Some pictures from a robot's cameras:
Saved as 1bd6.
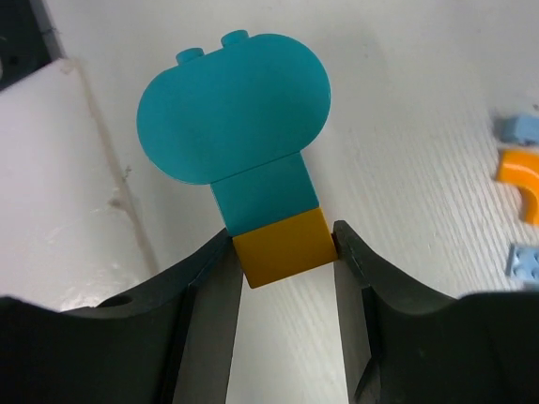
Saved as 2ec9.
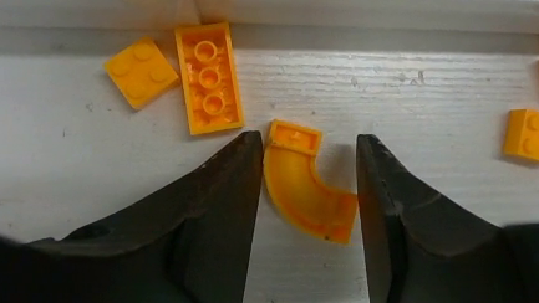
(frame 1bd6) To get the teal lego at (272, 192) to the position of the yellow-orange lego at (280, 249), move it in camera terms 0 cm to the right, 2 cm down and 0 cm forward.
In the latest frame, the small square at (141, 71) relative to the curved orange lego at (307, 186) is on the left.
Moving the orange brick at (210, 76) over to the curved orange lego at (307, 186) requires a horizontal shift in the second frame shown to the right.
